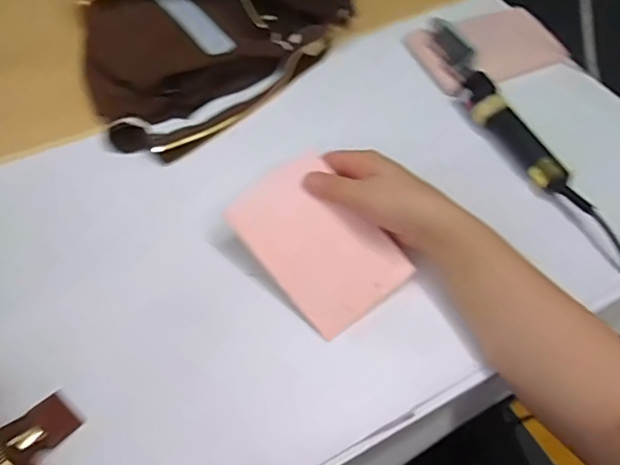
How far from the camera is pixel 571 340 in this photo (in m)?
0.41

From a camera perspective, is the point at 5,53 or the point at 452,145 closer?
the point at 452,145

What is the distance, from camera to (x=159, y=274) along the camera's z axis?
48.9 centimetres

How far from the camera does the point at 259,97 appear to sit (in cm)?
59.6

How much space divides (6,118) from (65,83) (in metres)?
0.10

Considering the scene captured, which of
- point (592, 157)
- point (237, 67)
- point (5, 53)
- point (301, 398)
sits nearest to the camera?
point (301, 398)

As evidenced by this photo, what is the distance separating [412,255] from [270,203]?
0.14m

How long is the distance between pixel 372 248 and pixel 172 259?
7.32 inches

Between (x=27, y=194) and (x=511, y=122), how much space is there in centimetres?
49.3

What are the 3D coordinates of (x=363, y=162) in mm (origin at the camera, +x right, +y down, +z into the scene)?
(47, -62, 462)

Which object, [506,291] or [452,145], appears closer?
[506,291]

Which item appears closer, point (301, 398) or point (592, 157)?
point (301, 398)

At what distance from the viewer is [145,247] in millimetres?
499

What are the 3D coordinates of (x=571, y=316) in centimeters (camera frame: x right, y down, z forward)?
(20.6, 6.7, 41.5)

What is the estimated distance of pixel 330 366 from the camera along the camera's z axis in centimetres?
48.9

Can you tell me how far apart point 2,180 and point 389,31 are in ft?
1.54

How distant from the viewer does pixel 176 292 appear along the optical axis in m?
0.48

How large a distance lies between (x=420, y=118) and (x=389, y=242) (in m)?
0.21

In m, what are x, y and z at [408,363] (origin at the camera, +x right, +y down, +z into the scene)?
(0.089, 0.119, 0.478)

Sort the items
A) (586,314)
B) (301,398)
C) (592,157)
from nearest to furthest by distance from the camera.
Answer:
1. (586,314)
2. (301,398)
3. (592,157)

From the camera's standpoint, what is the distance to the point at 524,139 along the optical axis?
55.3 cm

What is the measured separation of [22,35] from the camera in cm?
77.2

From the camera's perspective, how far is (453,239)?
0.44 metres
